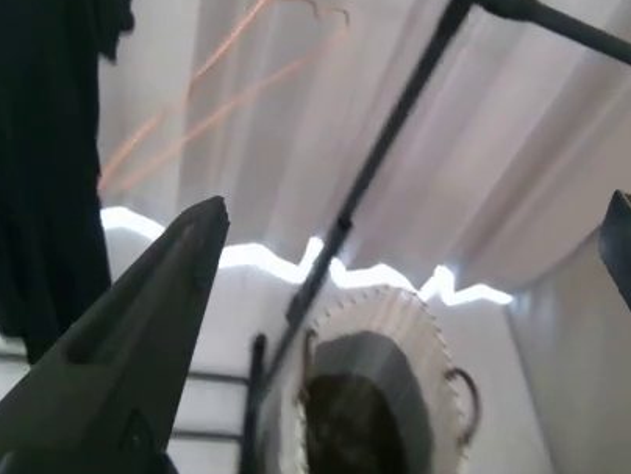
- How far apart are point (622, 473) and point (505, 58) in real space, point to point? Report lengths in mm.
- 1071 mm.
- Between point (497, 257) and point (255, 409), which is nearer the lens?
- Point (255, 409).
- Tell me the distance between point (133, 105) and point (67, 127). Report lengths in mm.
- 562 mm.
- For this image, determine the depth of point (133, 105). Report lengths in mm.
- 1192 mm.
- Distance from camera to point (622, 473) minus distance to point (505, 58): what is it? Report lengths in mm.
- 177 mm.
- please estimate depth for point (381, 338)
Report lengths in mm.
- 1144 mm.
